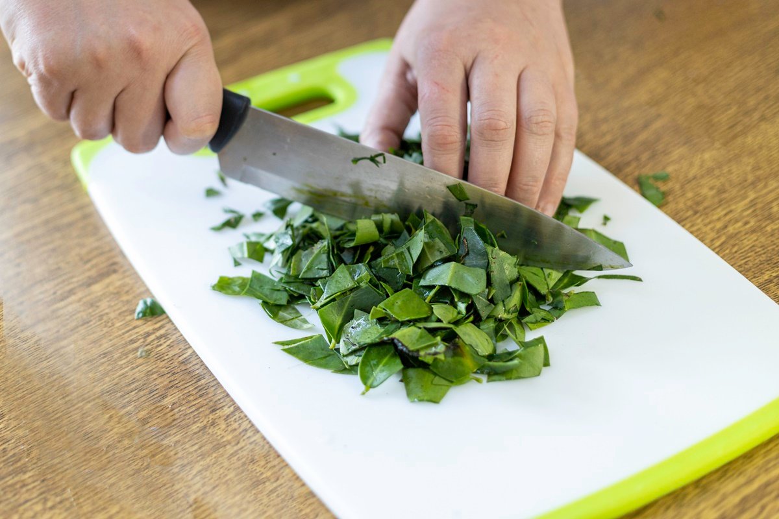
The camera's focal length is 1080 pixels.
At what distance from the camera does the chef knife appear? 48.5 centimetres
